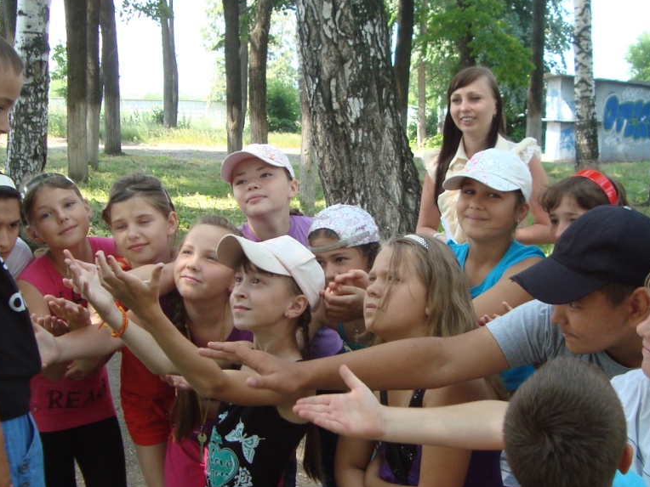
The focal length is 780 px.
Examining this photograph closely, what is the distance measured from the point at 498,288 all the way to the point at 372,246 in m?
0.58

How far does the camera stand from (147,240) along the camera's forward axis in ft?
9.34

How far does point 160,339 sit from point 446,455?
811 mm

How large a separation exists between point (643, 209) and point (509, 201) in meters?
11.0

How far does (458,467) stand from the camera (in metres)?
1.98

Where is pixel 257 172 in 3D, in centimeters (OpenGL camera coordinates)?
(-27, 29, -318)

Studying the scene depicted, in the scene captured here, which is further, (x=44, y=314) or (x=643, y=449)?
(x=44, y=314)

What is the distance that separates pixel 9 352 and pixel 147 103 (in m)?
62.7

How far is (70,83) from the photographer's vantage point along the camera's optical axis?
1342 centimetres

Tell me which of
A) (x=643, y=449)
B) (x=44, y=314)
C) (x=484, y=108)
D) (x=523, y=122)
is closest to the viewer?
(x=643, y=449)

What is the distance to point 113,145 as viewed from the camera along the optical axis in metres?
21.7

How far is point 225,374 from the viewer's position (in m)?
2.07

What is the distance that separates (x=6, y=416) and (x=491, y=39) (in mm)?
12446

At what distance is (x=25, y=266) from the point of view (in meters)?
2.98

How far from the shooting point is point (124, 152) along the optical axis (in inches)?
915

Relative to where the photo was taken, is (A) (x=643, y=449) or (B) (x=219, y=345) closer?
(A) (x=643, y=449)

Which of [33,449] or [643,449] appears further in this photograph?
[33,449]

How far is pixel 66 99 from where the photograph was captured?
13.6 m

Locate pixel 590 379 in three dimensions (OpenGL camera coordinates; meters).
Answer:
(0.50, -0.26, -1.44)

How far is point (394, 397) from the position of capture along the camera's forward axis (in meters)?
2.27

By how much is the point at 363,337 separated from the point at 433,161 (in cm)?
164

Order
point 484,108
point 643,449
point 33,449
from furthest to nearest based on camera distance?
point 484,108, point 33,449, point 643,449

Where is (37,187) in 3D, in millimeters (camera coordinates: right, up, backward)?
(-1058, 205, -2896)
